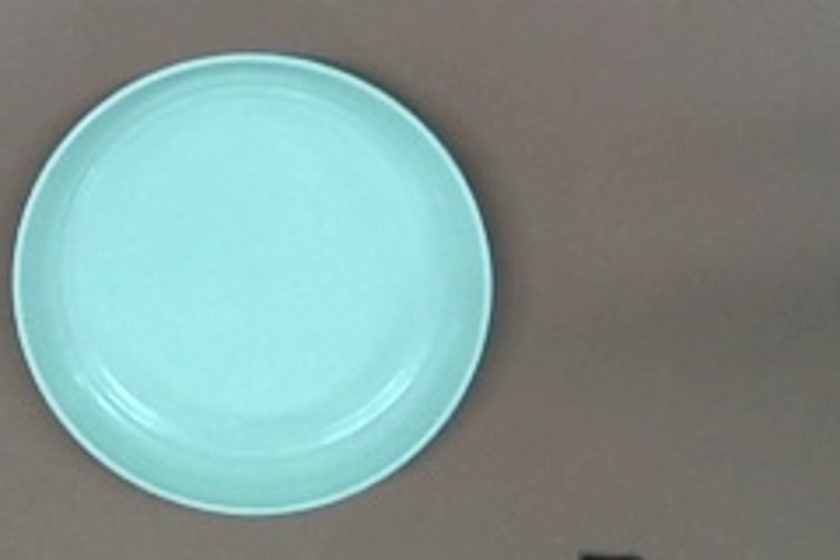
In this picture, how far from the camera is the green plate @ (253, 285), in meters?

Around 0.581m.

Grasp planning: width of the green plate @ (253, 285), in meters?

It's about 0.201m across.

